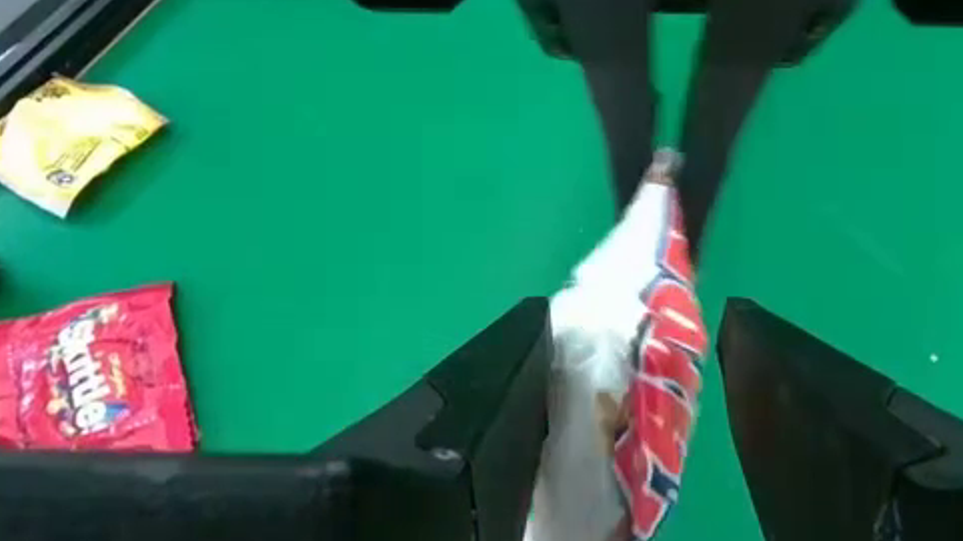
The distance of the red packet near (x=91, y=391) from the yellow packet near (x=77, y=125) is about 5.8 inches.
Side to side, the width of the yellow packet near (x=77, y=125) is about 2.9 inches.
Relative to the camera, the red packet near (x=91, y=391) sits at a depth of 10.4 inches.
